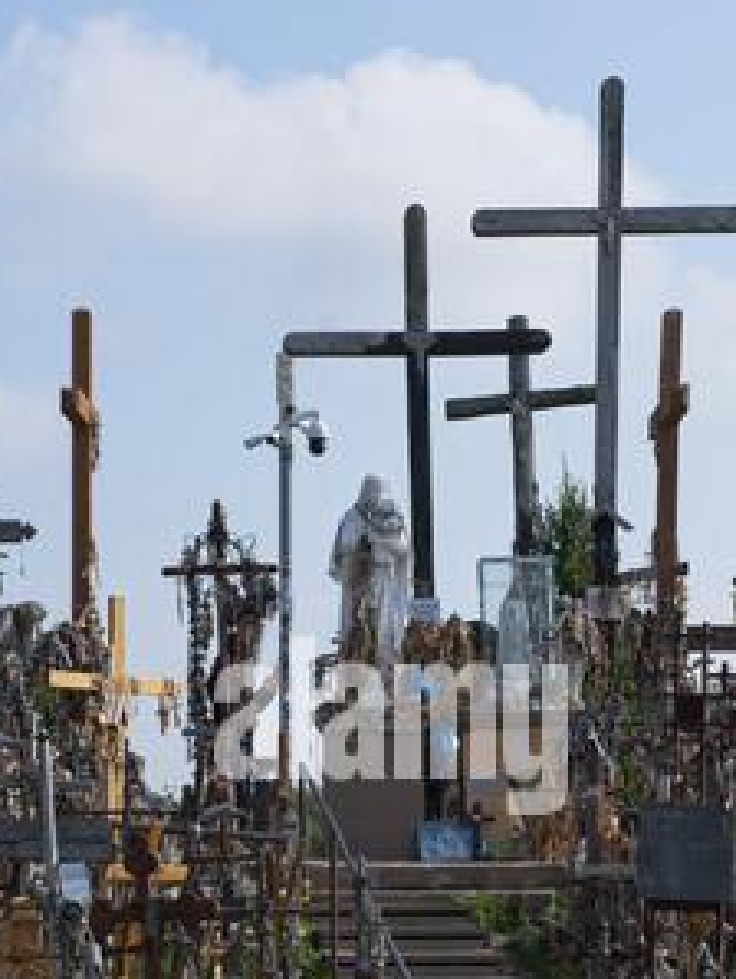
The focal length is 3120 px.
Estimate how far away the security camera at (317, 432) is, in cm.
2203.1
